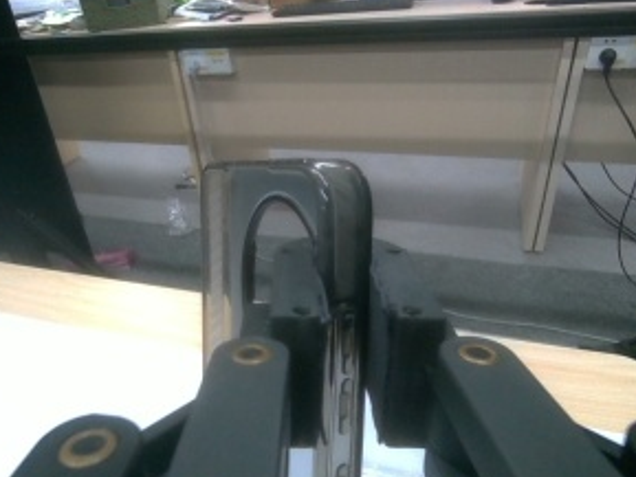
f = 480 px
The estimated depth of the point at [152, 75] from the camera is 1625 mm.
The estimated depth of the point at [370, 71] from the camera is 1454 mm.
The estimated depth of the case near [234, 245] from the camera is 119 mm.
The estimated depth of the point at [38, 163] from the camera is 1328 mm.
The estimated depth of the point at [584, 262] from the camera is 1559 mm.
